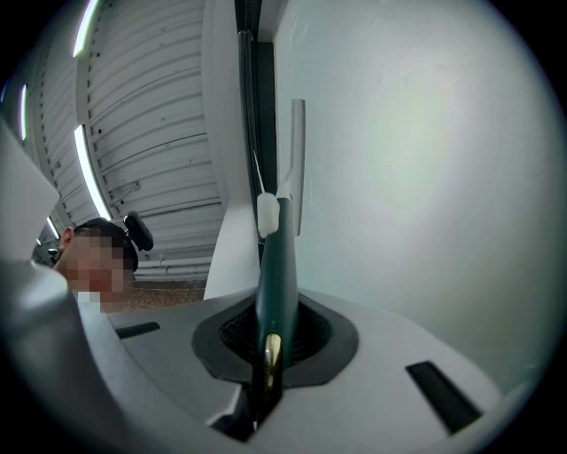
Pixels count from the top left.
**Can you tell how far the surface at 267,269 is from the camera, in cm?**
The depth is 9.6cm.

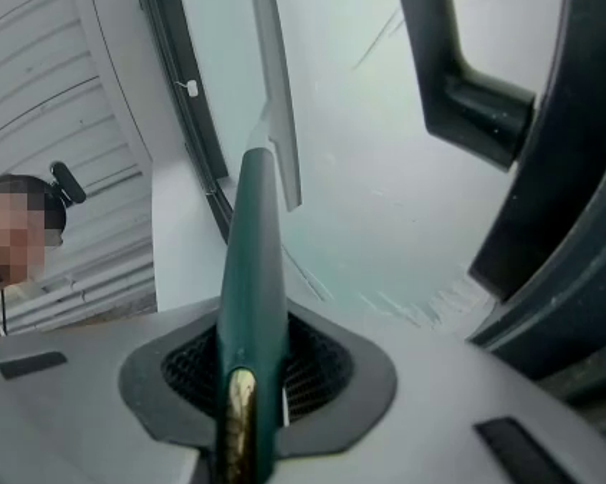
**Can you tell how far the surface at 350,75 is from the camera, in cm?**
The depth is 11.6cm.

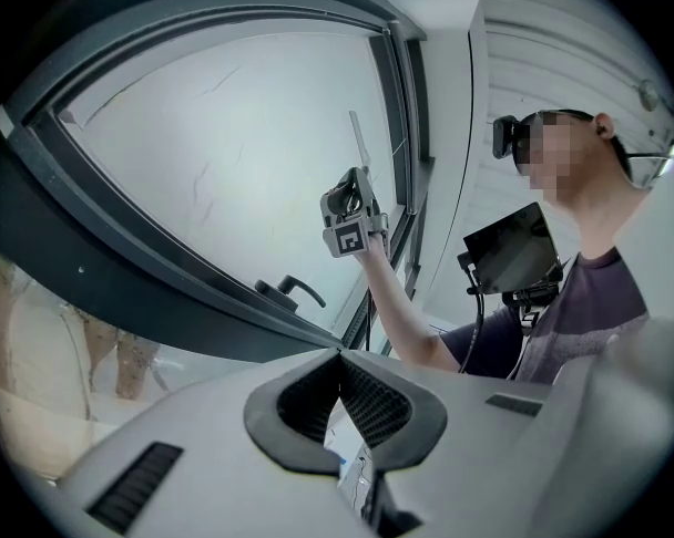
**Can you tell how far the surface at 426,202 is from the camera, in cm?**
The depth is 151.1cm.

